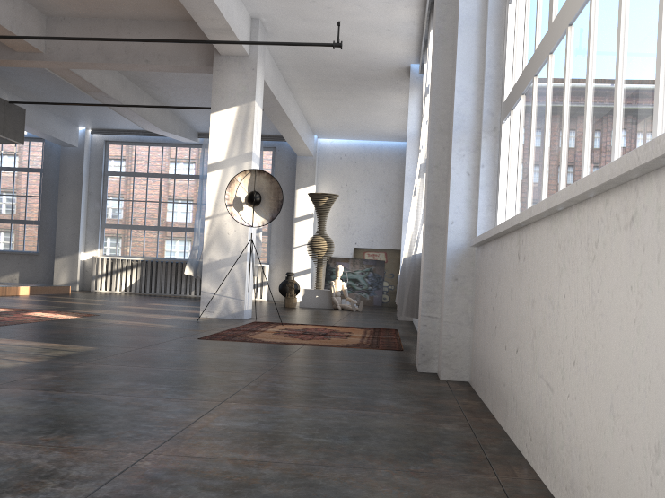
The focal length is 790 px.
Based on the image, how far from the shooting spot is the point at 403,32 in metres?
10.8

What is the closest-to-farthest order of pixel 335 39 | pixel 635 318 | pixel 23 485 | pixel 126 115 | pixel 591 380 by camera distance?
1. pixel 635 318
2. pixel 591 380
3. pixel 23 485
4. pixel 335 39
5. pixel 126 115

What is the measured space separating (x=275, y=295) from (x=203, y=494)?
56.9ft

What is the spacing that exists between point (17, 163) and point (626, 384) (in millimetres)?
20370

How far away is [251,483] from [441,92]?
12.0 ft

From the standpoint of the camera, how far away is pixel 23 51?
10925 mm

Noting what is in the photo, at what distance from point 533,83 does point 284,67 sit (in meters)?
9.69

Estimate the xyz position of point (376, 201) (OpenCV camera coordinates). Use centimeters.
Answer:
(106, -115, 1928)

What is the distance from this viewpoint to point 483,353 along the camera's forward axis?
4148mm

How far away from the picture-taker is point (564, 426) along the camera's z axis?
2.15 m

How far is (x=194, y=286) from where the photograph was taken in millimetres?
19175

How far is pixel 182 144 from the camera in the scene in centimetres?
1968

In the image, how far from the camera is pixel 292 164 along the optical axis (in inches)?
767

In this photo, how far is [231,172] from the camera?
34.5 feet

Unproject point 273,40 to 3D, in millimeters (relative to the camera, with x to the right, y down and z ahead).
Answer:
(-854, -2988, 11518)

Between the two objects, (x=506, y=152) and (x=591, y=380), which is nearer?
(x=591, y=380)

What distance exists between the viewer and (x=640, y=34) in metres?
2.06

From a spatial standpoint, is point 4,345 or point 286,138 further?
point 286,138

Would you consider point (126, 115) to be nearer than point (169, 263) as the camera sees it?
Yes

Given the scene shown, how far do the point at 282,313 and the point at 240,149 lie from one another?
10.5 feet

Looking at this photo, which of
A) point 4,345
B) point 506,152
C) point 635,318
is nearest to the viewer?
point 635,318

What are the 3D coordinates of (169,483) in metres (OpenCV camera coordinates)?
(-0.45, 0.65, 2.18)

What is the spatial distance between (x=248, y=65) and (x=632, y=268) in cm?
942
